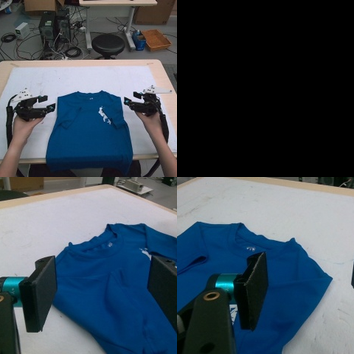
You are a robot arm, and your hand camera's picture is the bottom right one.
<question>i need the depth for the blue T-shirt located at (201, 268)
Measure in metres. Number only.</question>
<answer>0.277</answer>
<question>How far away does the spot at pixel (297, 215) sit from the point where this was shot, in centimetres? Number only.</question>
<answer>32.9</answer>
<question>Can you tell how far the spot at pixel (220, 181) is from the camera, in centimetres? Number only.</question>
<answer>56.4</answer>
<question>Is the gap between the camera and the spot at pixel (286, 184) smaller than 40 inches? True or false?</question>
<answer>True.</answer>
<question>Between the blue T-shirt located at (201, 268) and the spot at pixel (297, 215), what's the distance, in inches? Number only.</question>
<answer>7.9</answer>
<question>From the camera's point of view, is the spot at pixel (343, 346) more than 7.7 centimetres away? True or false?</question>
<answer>True.</answer>
